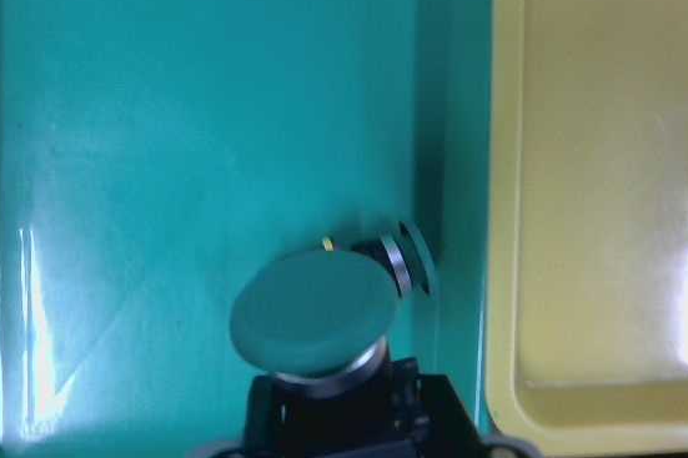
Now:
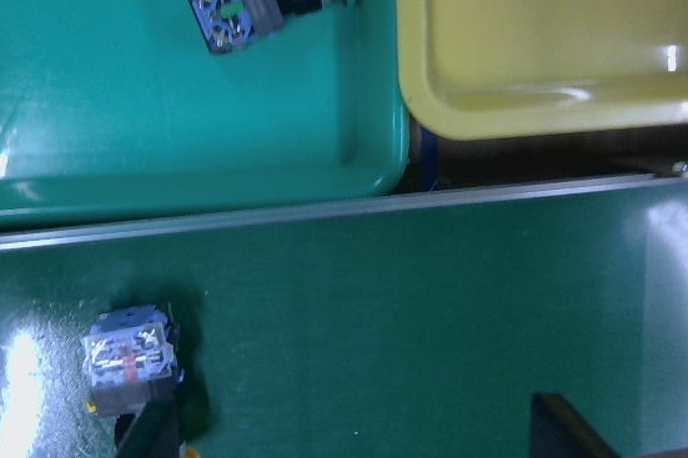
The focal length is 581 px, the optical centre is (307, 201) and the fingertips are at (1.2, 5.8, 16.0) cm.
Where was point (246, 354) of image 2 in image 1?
out of view
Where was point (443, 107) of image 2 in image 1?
[532, 423]
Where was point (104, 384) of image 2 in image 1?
out of view
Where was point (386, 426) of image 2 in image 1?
out of view
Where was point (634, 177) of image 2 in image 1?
out of view
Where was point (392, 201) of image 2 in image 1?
out of view
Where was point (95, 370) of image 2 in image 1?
out of view
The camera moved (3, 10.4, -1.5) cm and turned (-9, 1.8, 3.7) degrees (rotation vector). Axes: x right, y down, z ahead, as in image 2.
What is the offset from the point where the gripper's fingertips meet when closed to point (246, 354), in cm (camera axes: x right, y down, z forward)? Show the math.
Match in image 1: out of view, so can't triangulate
Depth ≈ 26.8 cm
Right of the camera = (x - centre x) · depth / focal length = (246 - 307) · 26.8 / 581 = -2.8 cm
Down from the camera = (y - centre y) · depth / focal length = (354 - 201) · 26.8 / 581 = 7.1 cm
Offset = (right, down, depth) - fingertips = (-2.8, 7.1, 26.8) - (1.2, 5.8, 16.0) = (-4.0, 1.3, 10.8) cm
Is that point where the fingertips would close? no
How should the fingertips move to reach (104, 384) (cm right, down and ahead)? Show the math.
Match in image 1: out of view, so can't triangulate
Depth ≈ 24.8 cm
Right of the camera = (x - centre x) · depth / focal length = (104 - 307) · 24.8 / 581 = -8.7 cm
Down from the camera = (y - centre y) · depth / focal length = (384 - 201) · 24.8 / 581 = 7.8 cm
Offset = (right, down, depth) - fingertips = (-8.7, 7.8, 24.8) - (1.2, 5.8, 16.0) = (-9.9, 2.0, 8.8) cm
Is that point where the fingertips would close? no
